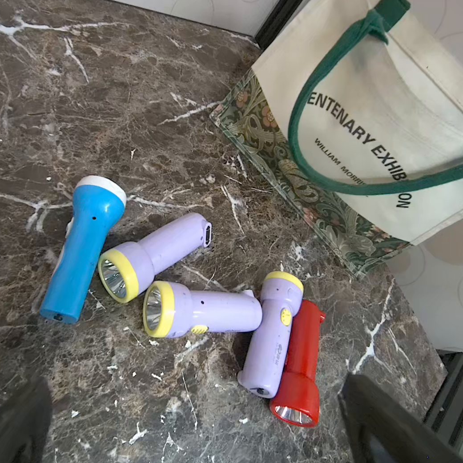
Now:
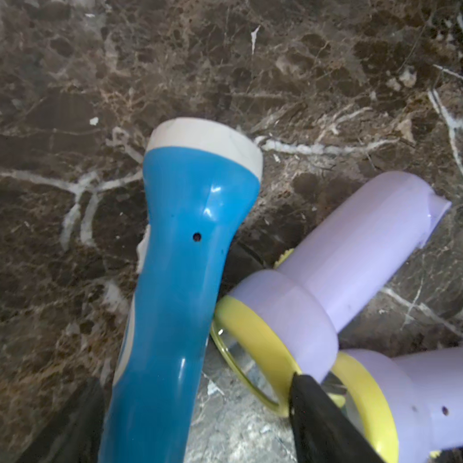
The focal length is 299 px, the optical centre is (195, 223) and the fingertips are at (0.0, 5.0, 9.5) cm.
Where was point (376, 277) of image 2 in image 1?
[177, 251]
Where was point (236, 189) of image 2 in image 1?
[112, 202]
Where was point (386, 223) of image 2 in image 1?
[182, 228]
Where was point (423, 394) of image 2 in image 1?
[193, 295]
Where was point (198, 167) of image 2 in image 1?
[96, 192]
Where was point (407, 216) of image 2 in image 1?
[193, 228]
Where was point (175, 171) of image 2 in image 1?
[86, 192]
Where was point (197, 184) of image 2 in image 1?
[95, 198]
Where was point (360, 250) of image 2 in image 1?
[169, 237]
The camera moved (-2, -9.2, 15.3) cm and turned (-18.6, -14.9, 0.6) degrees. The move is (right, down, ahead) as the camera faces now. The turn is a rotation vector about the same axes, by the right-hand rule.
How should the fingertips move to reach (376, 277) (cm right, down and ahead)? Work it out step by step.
In image 1: (177, 251)
Lens distortion: small
With the camera's turn undone = (177, 251) rotated by (18.6, 14.9, -0.6) degrees = (257, 151)
Parallax in y = 151 - 277 = -126 px
Pixels from centre = 151 - 223 = -72 px
Depth = (focal length * move down - pixels from centre * move ahead) / parallax = (299 * (-9.2) - (-72) * 15.3) / (-126) = (-2750.8 - (-1101.6)) / (-126) = -1649.2 / (-126) = 13.1 cm
Right of the camera: about 7.9 cm
Down from the camera: about 2.2 cm
From the fingertips = (right, down, depth) - fingertips = (7.9, 2.2, 13.1) - (0.0, 5.0, 9.5) = (7.9, -2.8, 3.6) cm
Between the fingers? no
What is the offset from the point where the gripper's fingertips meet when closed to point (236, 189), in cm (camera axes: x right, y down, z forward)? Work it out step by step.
In image 1: (112, 202)
Lens distortion: small
With the camera's turn undone = (112, 202) rotated by (18.6, 14.9, -0.6) degrees = (188, 101)
Parallax in y = 101 - 189 = -88 px
Pixels from centre = 101 - 223 = -122 px
Depth = (focal length * move down - pixels from centre * move ahead) / parallax = (299 * (-9.2) - (-122) * 15.3) / (-88) = (-2750.8 - (-1866.6)) / (-88) = -884.2 / (-88) = 10.0 cm
Right of the camera = (x - centre x) * depth / focal length = (236 - 195) * 10.0 / 299 = 1.4 cm
Down from the camera = (y - centre y) * depth / focal length = (189 - 223) * 10.0 / 299 = -1.1 cm
From the fingertips = (right, down, depth) - fingertips = (1.4, -1.1, 10.0) - (0.0, 5.0, 9.5) = (1.4, -6.1, 0.5) cm
Between the fingers? no
